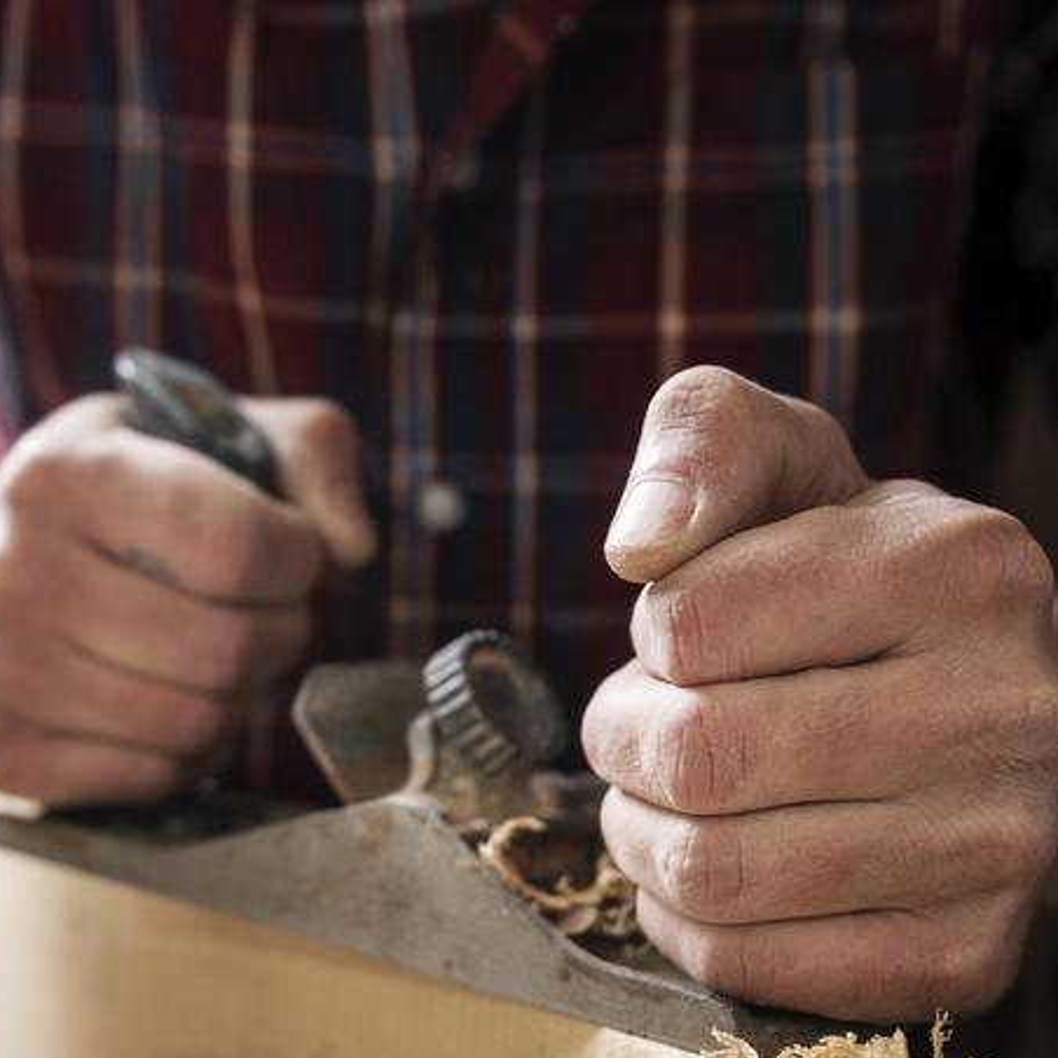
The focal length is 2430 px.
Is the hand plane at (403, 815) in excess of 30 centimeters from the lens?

yes

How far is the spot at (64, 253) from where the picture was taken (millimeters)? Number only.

700

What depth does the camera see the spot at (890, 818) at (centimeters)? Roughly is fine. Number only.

41

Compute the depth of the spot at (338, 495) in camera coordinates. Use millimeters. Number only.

585

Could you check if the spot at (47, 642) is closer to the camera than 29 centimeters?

no

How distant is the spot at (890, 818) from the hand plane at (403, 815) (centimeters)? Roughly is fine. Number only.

11

